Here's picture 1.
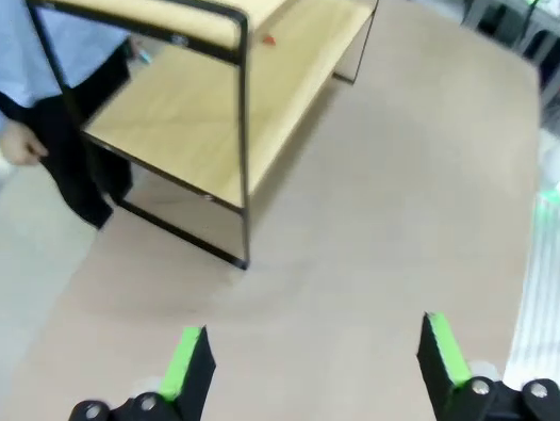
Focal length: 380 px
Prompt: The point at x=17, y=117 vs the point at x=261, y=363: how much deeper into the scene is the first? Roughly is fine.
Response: The gap is 0.17 meters.

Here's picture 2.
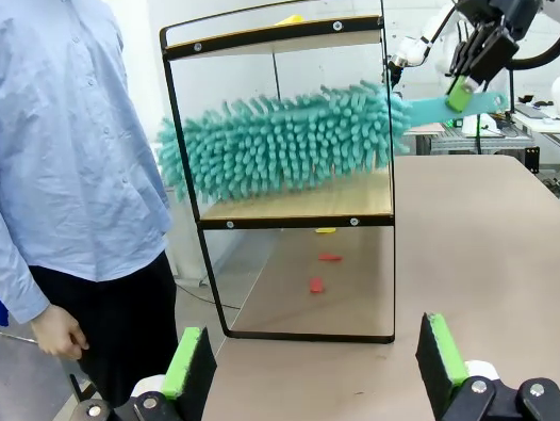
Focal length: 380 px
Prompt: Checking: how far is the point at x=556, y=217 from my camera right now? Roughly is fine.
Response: 0.60 meters or so.

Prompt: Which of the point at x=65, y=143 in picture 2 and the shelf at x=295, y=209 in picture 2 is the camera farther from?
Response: I'd go with the point at x=65, y=143 in picture 2.

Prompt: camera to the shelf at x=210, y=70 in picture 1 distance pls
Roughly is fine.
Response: About 0.43 meters.

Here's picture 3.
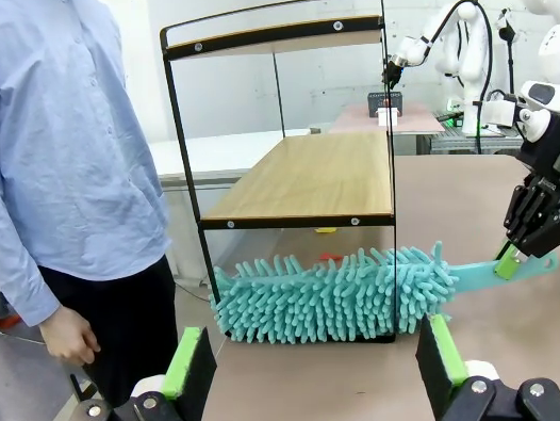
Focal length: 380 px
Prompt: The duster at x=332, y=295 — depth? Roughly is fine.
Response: 0.39 meters or so.

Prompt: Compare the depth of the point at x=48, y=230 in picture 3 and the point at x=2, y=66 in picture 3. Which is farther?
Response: Probably the point at x=48, y=230 in picture 3.

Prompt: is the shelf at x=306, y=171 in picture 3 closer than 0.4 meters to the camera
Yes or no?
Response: No

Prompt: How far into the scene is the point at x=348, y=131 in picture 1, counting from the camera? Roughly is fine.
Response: About 0.60 meters.

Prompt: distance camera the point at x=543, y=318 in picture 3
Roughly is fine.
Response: Close to 0.38 meters.

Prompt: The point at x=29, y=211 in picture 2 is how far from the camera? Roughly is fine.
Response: It's roughly 0.51 meters from the lens.

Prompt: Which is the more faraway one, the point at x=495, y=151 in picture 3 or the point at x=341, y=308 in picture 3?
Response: The more distant is the point at x=495, y=151 in picture 3.

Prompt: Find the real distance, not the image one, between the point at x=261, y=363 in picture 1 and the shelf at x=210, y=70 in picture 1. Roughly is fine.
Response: Around 0.35 meters, point to point.

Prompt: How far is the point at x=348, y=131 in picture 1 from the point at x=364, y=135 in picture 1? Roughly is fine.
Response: ~0.03 meters

